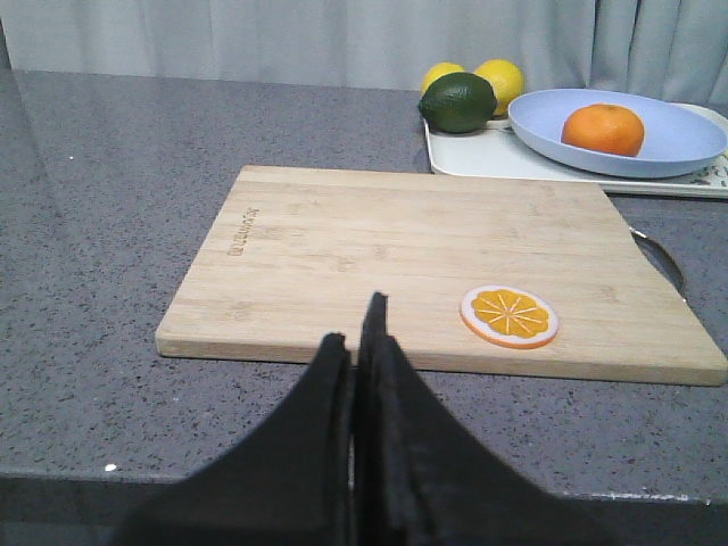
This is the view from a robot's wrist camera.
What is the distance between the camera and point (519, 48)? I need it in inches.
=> about 30.7 inches
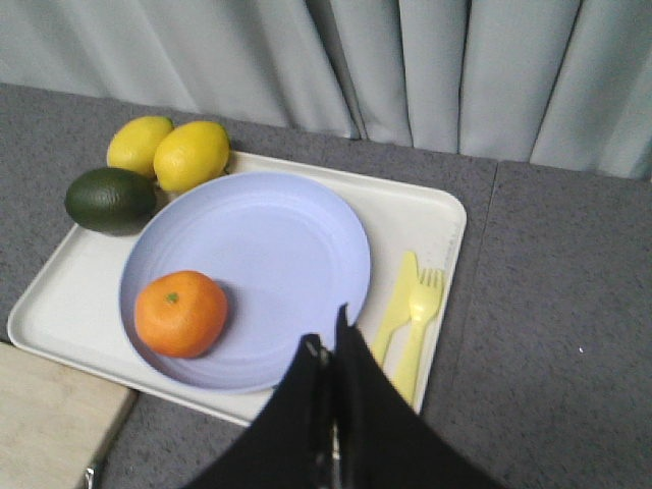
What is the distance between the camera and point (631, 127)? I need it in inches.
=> about 17.8 inches
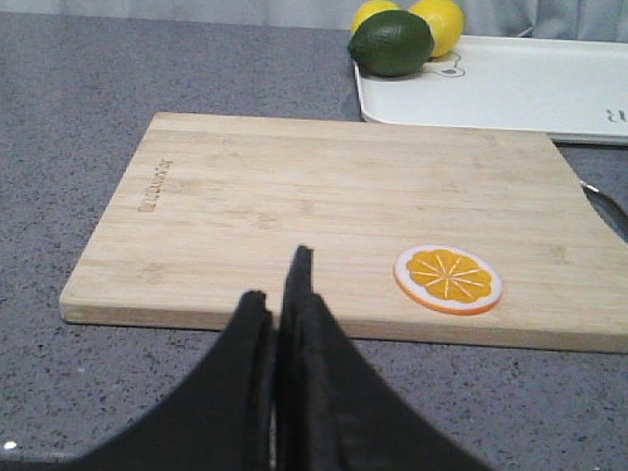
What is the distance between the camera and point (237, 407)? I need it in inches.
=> about 3.1 inches
